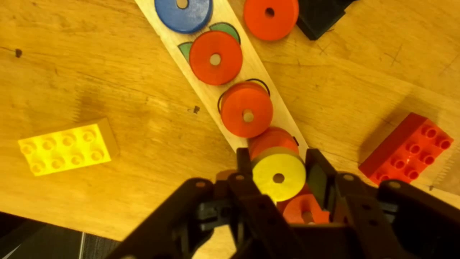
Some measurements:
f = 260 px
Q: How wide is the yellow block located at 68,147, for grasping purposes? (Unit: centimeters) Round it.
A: 3 cm.
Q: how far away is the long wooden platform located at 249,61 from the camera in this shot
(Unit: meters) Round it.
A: 0.19 m.
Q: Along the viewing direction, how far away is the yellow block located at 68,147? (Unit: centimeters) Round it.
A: 20 cm.
